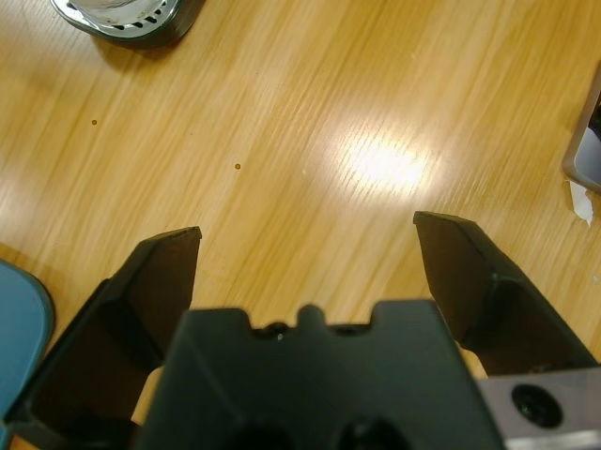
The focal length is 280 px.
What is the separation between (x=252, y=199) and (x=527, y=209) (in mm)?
206

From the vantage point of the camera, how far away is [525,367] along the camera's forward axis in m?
0.068

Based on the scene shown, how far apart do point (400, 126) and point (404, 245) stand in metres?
0.086

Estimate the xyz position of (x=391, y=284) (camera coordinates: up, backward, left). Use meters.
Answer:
(-0.030, -0.205, -0.062)

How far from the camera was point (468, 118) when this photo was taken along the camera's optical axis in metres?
0.204

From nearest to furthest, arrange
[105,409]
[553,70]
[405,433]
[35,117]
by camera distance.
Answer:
[405,433] → [105,409] → [35,117] → [553,70]

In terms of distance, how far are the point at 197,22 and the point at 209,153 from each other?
8.8cm

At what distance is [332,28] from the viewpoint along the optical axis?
0.194 m

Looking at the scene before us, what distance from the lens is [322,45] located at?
0.194m

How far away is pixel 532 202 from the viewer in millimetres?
210

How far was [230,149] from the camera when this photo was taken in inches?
7.56

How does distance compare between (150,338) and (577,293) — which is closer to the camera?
(150,338)

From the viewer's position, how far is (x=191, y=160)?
0.190m

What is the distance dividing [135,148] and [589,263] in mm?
349

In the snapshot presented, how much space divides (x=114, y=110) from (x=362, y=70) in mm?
172

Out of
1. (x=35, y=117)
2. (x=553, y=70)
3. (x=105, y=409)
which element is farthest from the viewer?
(x=553, y=70)

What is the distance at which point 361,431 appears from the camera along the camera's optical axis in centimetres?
3.9

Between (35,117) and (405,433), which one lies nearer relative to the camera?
(405,433)

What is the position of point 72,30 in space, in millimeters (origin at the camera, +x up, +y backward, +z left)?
(143, -180, 157)

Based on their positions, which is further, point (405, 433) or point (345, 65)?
point (345, 65)

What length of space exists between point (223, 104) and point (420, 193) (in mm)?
152

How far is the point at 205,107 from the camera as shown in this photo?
0.189 meters

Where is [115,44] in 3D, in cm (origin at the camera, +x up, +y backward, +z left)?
(13.2, -18.1, 12.7)
